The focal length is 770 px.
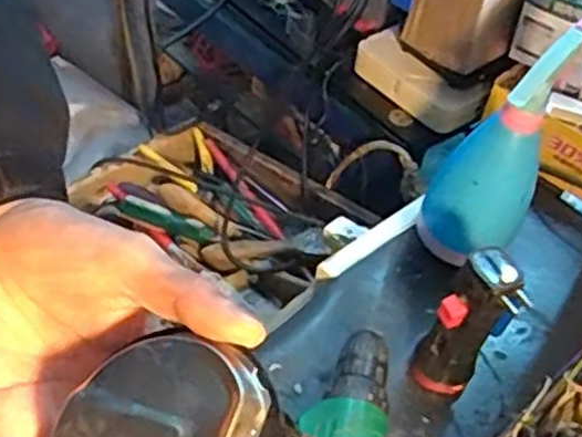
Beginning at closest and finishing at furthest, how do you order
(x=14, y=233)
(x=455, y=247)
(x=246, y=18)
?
(x=14, y=233) < (x=455, y=247) < (x=246, y=18)

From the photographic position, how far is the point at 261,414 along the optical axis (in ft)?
0.85

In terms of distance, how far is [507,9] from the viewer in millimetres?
749

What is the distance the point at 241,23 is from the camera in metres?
0.92

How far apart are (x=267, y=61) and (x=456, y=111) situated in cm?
24.3

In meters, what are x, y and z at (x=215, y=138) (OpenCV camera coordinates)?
(-0.095, -0.099, 0.967)

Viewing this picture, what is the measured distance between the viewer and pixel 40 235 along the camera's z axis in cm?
30.7

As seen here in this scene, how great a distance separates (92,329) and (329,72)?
59.0 cm

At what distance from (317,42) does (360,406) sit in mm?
499

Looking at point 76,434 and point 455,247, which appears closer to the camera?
point 76,434

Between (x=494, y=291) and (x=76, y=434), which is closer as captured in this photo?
(x=76, y=434)

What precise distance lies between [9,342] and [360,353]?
0.969 feet

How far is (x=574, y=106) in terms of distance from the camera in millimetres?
726

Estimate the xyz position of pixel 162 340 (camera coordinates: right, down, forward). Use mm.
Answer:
(-48, 45, 285)

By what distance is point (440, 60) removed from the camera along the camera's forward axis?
0.76 meters

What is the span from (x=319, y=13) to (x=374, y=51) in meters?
0.12

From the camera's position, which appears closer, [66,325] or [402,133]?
[66,325]

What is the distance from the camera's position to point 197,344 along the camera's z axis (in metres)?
0.28

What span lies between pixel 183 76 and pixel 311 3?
49.1cm

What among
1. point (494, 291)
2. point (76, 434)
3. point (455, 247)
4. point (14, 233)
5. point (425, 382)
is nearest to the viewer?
point (76, 434)

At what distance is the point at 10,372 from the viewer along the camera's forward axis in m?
0.30

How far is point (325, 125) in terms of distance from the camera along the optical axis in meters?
0.87

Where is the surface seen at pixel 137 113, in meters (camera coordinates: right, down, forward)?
(-0.230, -0.157, 1.165)
